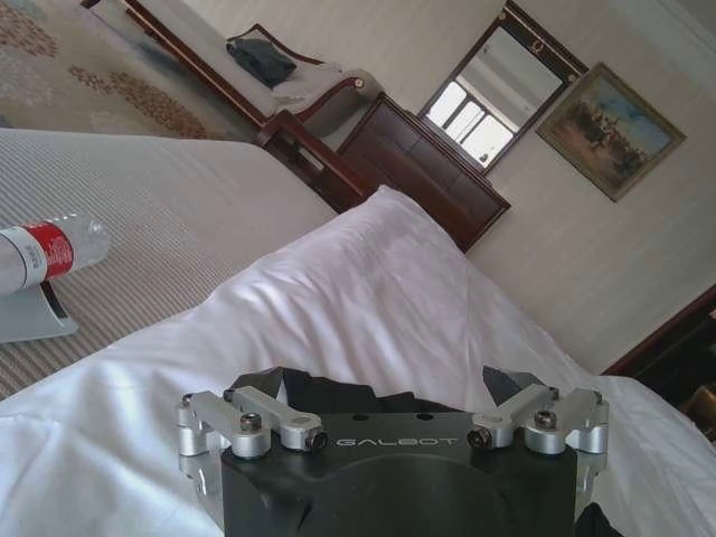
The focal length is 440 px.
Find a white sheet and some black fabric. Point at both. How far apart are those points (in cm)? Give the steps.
White sheet: pixel (374, 301), depth ~ 63.5 cm
Black fabric: pixel (257, 56), depth ~ 291.3 cm
Difference in the image plane ~ 164.7 cm
Depth difference = 291.3 - 63.5 = 227.8 cm
Total distance = sqrt(difference in the image plane**2 + depth difference**2) = sqrt(164.7**2 + 227.8**2) = 281.1 cm
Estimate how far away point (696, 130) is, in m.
3.046
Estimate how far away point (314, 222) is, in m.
1.337
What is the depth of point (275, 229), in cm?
108.1
